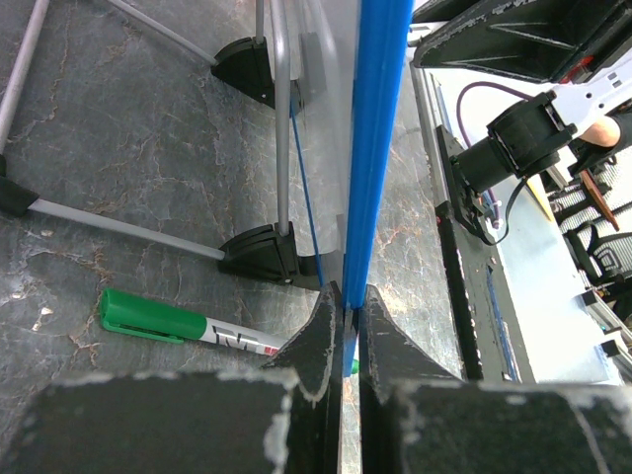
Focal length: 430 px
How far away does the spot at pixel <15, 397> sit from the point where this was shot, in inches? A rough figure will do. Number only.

6

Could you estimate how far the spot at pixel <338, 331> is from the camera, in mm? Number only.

99

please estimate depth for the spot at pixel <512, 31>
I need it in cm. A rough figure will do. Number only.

19

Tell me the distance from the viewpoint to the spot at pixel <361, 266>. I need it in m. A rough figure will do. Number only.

0.10

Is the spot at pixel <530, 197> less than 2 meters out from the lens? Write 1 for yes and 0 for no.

1

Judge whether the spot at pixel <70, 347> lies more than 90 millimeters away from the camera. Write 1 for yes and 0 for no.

1

